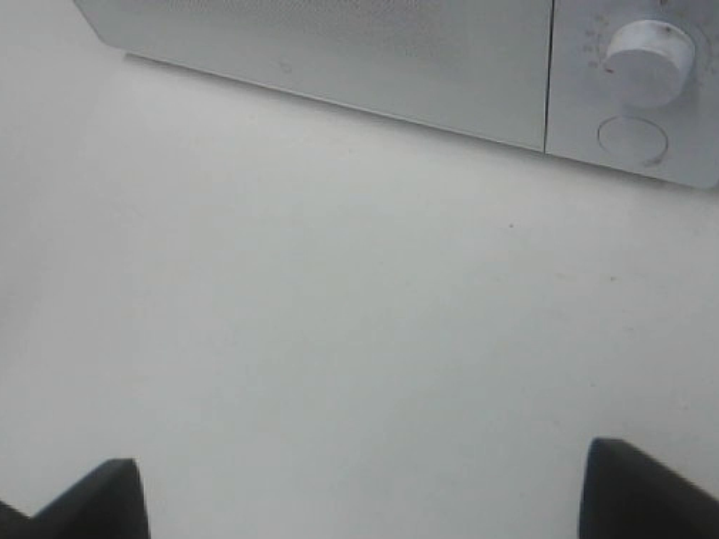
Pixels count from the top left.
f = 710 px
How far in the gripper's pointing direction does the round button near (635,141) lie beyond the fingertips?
About 26.9 cm.
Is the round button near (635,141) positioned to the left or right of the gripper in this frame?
It's right for the round button near (635,141).
